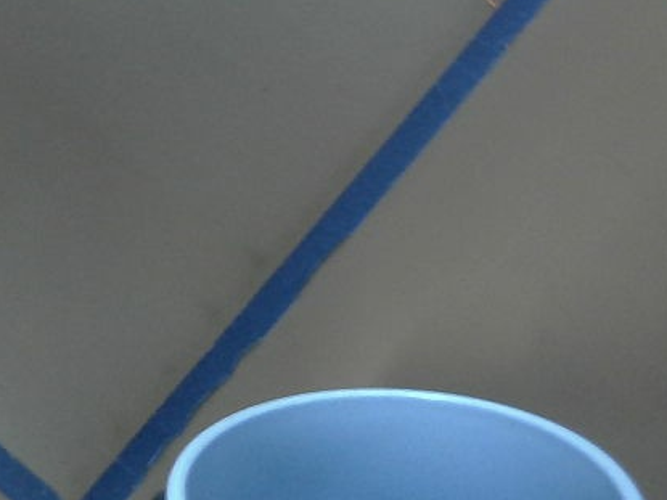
<question>i need the depth for the spot at pixel (658,349)
Answer in mm. A rough figure will do. Format: JSON</question>
<answer>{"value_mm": 224}</answer>
<question>i need the depth for the spot at pixel (317,479)
Answer in mm. A rough figure will do. Format: JSON</question>
<answer>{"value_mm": 160}</answer>
<question>i need the depth for the spot at pixel (153,327)
Answer in mm. A rough figure will do. Format: JSON</question>
<answer>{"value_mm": 214}</answer>
<question>i need the depth for the spot at pixel (532,180)
Answer in mm. A rough figure will do. Format: JSON</question>
<answer>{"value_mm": 223}</answer>
<question>i need the depth for the spot at pixel (544,225)
Answer in mm. A rough figure will do. Format: JSON</question>
<answer>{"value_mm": 222}</answer>
